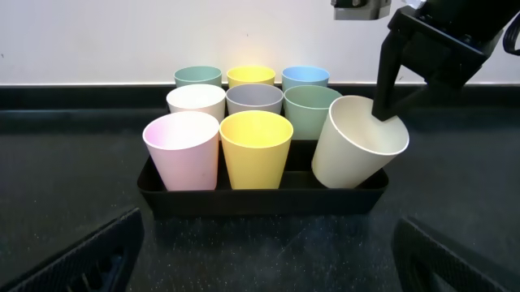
How far ahead, along the approach direction, is the tray near x=260, y=199 from the gripper fingers? I need it in centimetres. Write numbers in words.
Fourteen centimetres.
